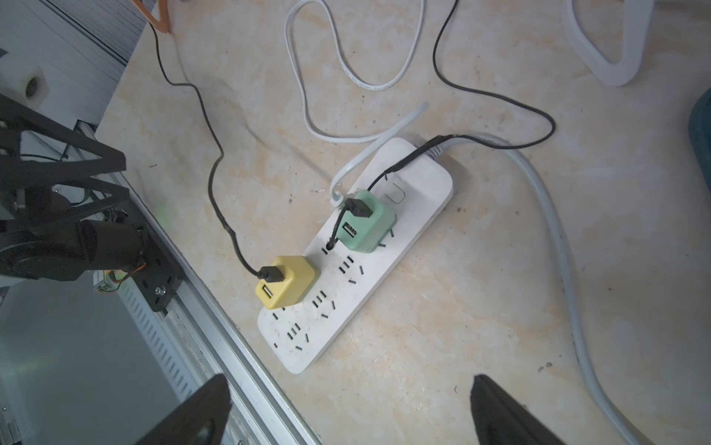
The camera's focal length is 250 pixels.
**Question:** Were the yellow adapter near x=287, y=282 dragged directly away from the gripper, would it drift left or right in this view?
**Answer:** Left.

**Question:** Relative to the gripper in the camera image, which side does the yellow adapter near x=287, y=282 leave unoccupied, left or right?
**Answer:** Right.

